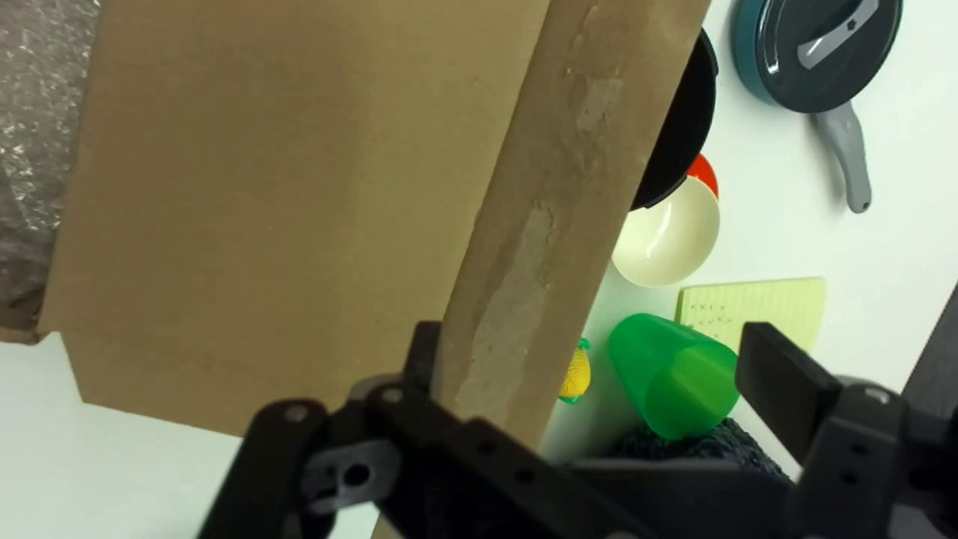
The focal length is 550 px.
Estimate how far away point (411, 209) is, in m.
0.233
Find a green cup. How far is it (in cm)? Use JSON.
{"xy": [670, 375], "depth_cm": 39.9}
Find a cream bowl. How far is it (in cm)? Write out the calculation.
Position in the image: (667, 234)
Edges: (617, 269), (718, 209)
Apparent span = sqrt((718 - 617)^2 + (269 - 209)^2) = 117 px
True span: about 8.1 cm
Depth = focal length * true span / apparent span = 550 * 8.1 / 117 = 38.1 cm
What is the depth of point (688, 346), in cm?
37.3
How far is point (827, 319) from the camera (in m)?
0.491
